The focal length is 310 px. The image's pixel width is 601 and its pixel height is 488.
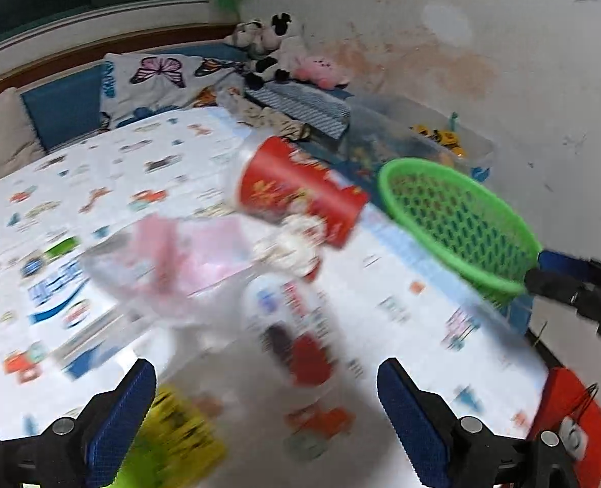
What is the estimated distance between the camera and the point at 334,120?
3.443ft

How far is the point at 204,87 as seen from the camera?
1082 mm

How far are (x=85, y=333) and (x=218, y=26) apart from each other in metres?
1.769

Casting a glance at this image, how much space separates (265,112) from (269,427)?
1132 millimetres

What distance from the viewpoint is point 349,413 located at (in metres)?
0.181

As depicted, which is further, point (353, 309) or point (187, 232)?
point (353, 309)

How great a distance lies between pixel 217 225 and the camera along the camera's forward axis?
9.29 inches

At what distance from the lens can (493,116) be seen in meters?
0.813

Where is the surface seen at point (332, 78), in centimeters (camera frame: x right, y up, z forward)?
(14.4, 67.0, 114.0)

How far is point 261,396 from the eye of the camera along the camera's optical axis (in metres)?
0.183

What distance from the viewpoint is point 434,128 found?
3.177 ft

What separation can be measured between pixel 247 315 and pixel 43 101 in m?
1.223

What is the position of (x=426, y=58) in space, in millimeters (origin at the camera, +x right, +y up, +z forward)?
(452, 651, 896)

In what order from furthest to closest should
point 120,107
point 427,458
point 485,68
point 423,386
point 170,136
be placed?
1. point 120,107
2. point 485,68
3. point 170,136
4. point 423,386
5. point 427,458

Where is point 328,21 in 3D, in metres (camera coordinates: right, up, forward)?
(0.147, 0.959, 1.097)

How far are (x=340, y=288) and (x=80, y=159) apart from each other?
0.427 metres

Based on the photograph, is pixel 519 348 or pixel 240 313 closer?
pixel 240 313

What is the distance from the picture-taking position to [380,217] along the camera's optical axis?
336 millimetres

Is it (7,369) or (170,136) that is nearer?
(7,369)

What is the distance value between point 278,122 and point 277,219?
3.078 feet

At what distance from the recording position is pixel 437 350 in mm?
226

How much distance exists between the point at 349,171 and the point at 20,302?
974 millimetres

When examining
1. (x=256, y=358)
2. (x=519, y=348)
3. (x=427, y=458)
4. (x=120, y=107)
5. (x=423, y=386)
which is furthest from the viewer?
(x=120, y=107)
